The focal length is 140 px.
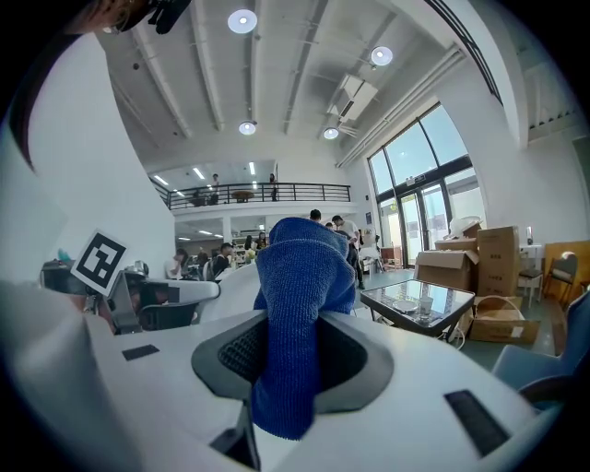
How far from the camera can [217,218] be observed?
14.946ft

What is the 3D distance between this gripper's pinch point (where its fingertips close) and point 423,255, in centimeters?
270.6

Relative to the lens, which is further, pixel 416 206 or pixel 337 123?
pixel 337 123

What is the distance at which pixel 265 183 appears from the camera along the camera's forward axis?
5.062 meters

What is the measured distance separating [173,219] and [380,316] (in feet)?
14.555

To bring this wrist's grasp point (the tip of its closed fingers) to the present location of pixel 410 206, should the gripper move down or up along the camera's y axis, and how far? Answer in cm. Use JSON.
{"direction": "up", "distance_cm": 109.4}

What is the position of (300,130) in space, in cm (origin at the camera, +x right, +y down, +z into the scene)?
(21.1, -468.3, 500.7)

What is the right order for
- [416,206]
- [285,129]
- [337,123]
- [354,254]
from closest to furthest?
[354,254] < [416,206] < [337,123] < [285,129]

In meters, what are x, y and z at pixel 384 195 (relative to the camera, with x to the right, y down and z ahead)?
(3.267, -1.633, 4.436)

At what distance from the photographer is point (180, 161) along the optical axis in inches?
178.78

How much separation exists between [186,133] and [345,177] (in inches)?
284.95

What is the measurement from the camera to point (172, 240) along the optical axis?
270.4 centimetres

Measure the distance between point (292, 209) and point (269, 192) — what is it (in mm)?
1223

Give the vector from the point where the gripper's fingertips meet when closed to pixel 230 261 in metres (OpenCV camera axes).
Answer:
(-1.148, 0.314, 2.223)

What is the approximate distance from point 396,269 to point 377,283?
1.634 meters

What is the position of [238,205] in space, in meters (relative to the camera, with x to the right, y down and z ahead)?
(-1.999, -1.253, 4.627)

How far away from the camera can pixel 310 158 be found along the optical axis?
5641 mm

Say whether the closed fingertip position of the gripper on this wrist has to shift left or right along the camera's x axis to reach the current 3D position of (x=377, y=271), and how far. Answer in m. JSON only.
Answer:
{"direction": "right", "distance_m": 2.645}

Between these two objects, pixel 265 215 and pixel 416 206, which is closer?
pixel 416 206

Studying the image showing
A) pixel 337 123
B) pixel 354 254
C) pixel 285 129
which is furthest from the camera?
pixel 285 129

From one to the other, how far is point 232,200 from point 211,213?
1.098m

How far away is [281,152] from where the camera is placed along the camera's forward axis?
538.4cm

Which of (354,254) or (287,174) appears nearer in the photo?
(354,254)

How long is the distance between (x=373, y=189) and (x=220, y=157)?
250.93 inches

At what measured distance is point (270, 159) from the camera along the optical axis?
5348 mm

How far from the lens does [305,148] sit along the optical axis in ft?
18.222

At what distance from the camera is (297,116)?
4.285m
